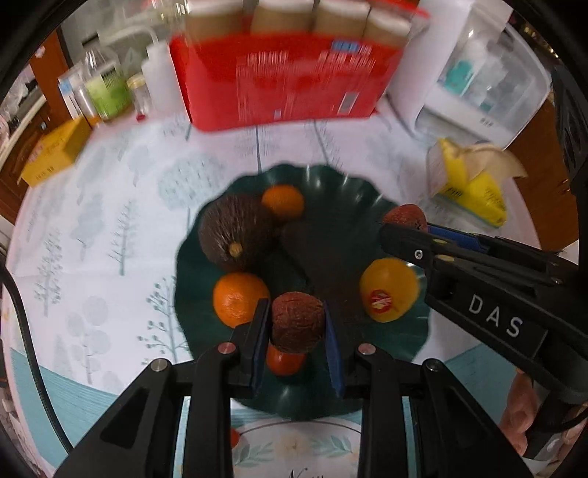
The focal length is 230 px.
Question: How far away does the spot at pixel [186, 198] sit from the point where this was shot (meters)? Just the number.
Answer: 0.228

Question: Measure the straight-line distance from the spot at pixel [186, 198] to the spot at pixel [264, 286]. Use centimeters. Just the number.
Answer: 14.0

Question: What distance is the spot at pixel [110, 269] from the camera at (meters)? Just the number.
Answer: 0.189

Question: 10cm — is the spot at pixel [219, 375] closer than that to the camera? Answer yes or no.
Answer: yes

